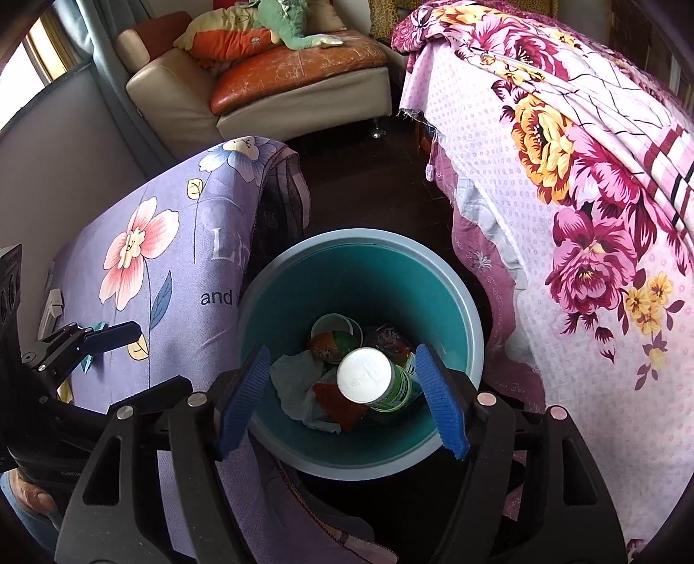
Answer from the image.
### Is a crumpled tissue visible? True or false?
true

### Point to a teal trash bin.
(471, 330)

### What's the length of the vector from point (206, 269) to point (295, 460)? Roughly is fine. Spell it out.
seven inches

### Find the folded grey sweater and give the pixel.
not in view

### What depth would a depth sensor at the camera report for point (486, 142)? Roughly is fine. Spell it out.
eleven inches

